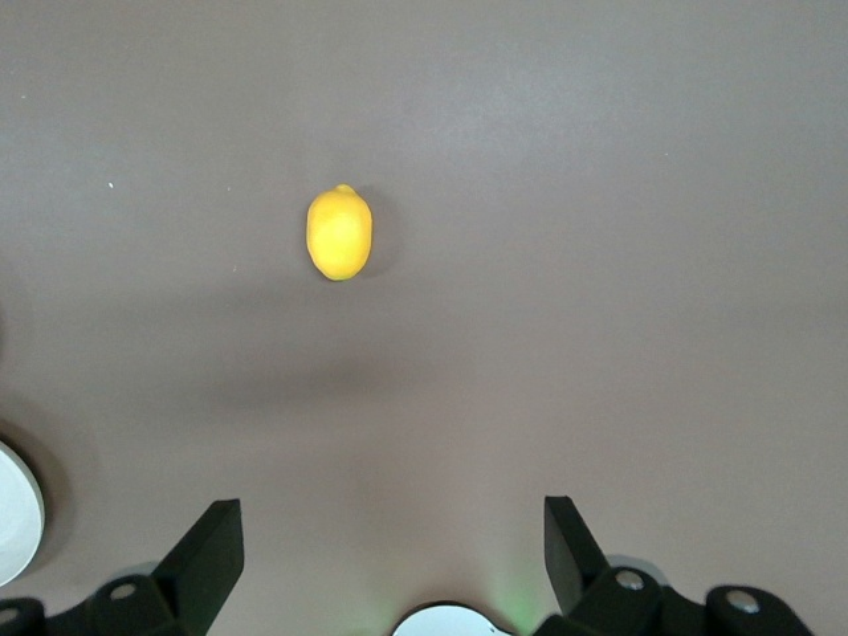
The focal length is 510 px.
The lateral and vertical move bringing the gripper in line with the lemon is 6.6 cm left and 12.2 cm up.
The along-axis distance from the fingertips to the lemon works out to 32.3 cm.
